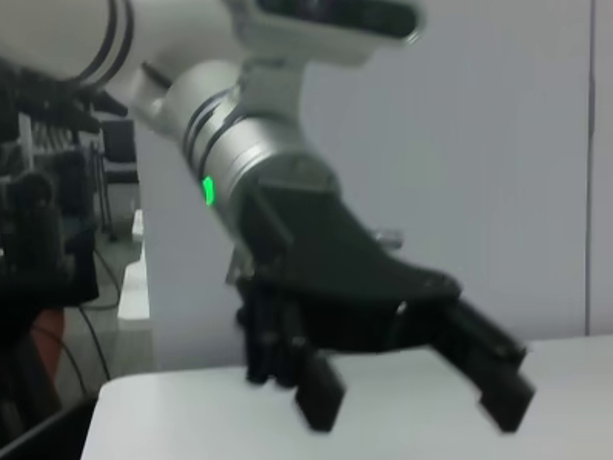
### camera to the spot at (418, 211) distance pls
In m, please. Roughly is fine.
0.84 meters

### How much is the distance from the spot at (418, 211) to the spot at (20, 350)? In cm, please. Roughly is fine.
115 centimeters

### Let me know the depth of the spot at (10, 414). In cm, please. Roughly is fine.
176 centimeters

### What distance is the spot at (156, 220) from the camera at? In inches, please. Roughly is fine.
33 inches

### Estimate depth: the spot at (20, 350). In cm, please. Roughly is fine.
176 centimeters

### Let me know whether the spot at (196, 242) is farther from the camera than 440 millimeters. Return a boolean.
true

